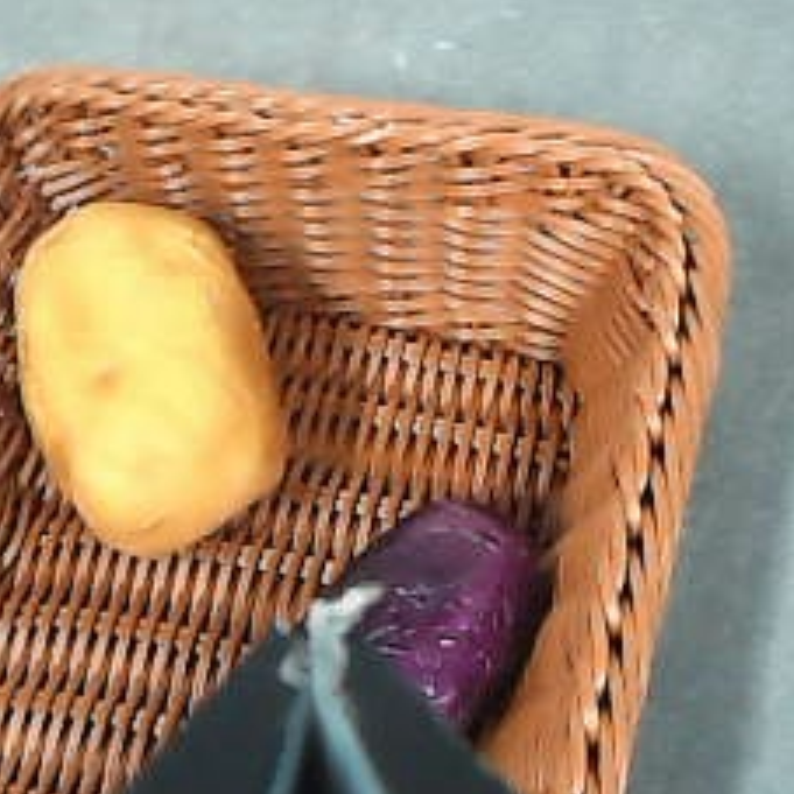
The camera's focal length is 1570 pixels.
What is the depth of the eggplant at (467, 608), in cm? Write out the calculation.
True size ≈ 3.8 cm
Edges: (391, 533), (520, 661)
Apparent size = sqrt((520 - 391)^2 + (661 - 533)^2) = 182 px
Distance from the camera = focal length * true size / apparent size = 1570 * 3.8 / 182 = 32.8 cm
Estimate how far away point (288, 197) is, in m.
0.382
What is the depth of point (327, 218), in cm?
38.3
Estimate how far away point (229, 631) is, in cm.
37.2
